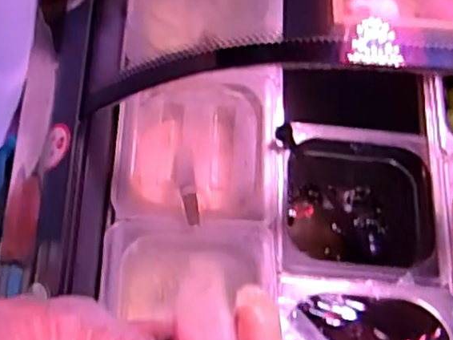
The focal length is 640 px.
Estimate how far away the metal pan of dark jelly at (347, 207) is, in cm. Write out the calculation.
Endpoints: (283, 205), (432, 204)
Actual size ≈ 15.6 cm
Size in the image = √((432 - 283)² + (205 - 204)²) = 149 px
Distance = focal length · actual size / size in the image = 640 · 15.6 / 149 = 67.0 cm
